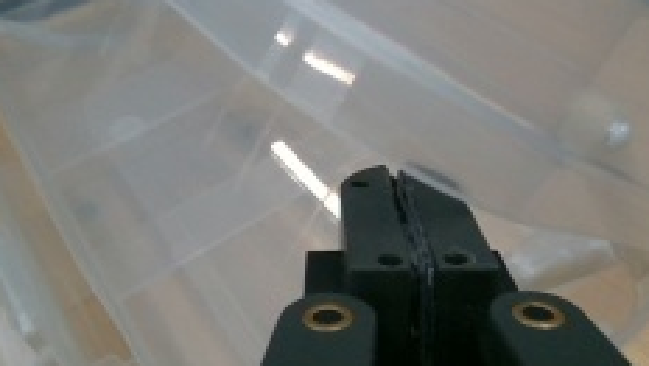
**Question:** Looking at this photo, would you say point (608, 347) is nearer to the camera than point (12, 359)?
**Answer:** yes

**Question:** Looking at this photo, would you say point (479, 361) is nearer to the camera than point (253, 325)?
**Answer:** yes

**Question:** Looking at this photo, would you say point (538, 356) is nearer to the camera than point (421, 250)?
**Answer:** yes

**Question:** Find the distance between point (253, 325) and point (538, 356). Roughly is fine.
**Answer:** ~0.23 m

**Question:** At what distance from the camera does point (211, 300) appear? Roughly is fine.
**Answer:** ~0.30 m

